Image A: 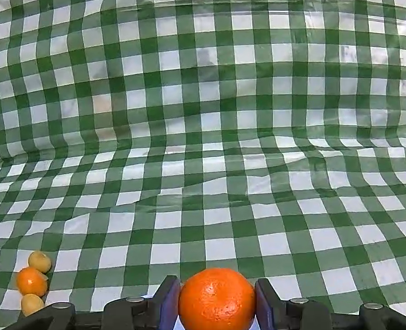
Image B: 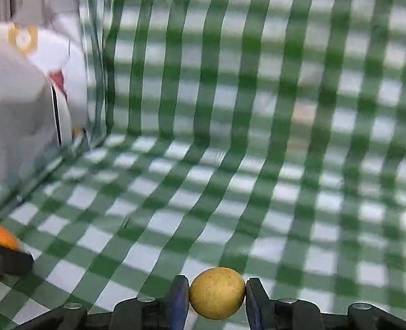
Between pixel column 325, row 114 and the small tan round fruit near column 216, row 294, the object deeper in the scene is pixel column 325, row 114.
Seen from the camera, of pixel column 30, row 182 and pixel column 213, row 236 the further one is pixel column 30, row 182.
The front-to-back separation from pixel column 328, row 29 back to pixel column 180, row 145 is 12.8 cm.
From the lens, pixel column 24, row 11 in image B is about 55.3 cm away.
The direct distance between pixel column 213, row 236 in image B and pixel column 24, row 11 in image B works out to 57.3 cm.
